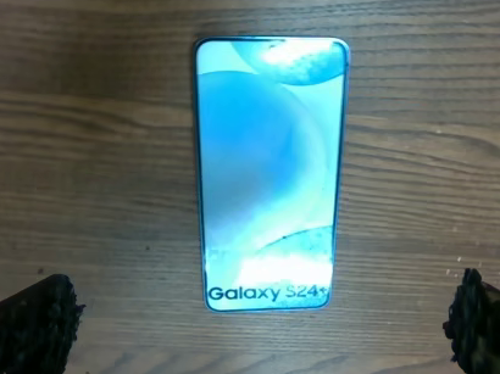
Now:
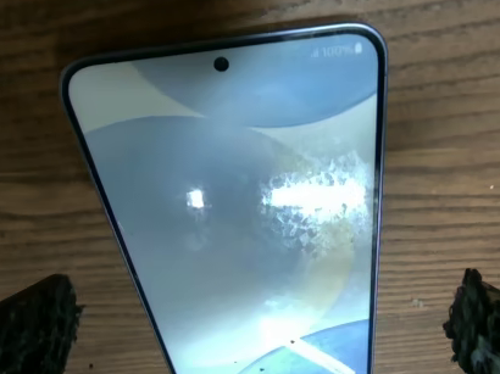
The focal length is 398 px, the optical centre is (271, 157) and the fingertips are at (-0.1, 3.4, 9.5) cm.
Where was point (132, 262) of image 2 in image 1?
[201, 169]
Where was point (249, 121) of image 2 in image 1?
[279, 79]
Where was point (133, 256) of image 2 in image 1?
[202, 165]
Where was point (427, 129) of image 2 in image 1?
[369, 104]
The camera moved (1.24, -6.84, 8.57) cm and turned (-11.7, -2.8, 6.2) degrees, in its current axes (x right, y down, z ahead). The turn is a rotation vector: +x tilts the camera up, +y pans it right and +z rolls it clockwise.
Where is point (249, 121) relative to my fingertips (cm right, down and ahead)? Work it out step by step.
Match in image 1: (279, 79)
Lens distortion: small
With the camera's turn undone = (279, 79) rotated by (11.7, 2.8, -6.2) degrees = (286, -12)
Parallax in y = -12 - 121 = -133 px
Pixels from centre = -12 - 157 = -169 px
Depth = (focal length · move down - pixels from centre · move ahead) / parallax = (398 · (-6.84) - (-169) · 8.57) / (-133) = (-2722.32 - (-1448.33)) / (-133) = -1273.99 / (-133) = 9.6 cm
Right of the camera = (x - centre x) · depth / focal length = (249 - 271) · 9.6 / 398 = -0.5 cm
Down from the camera = (y - centre y) · depth / focal length = (121 - 157) · 9.6 / 398 = -0.9 cm
From the fingertips = (right, down, depth) - fingertips = (-0.5, -0.9, 9.6) - (-0.1, 3.4, 9.5) = (-0.4, -4.3, 0.1) cm
Between the fingers? no
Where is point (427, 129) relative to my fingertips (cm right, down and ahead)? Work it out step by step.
Match in image 1: (369, 104)
Lens distortion: small
With the camera's turn undone = (369, 104) rotated by (11.7, 2.8, -6.2) degrees = (384, 4)
Parallax in y = 4 - 129 = -125 px
Pixels from centre = 4 - 157 = -153 px
Depth = (focal length · move down - pixels from centre · move ahead) / parallax = (398 · (-6.84) - (-153) · 8.57) / (-125) = (-2722.32 - (-1311.21)) / (-125) = -1411.11 / (-125) = 11.3 cm
Right of the camera = (x - centre x) · depth / focal length = (427 - 271) · 11.3 / 398 = 4.4 cm
Down from the camera = (y - centre y) · depth / focal length = (129 - 157) · 11.3 / 398 = -0.8 cm
From the fingertips = (right, down, depth) - fingertips = (4.4, -0.8, 11.3) - (-0.1, 3.4, 9.5) = (4.5, -4.2, 1.8) cm
Between the fingers? no
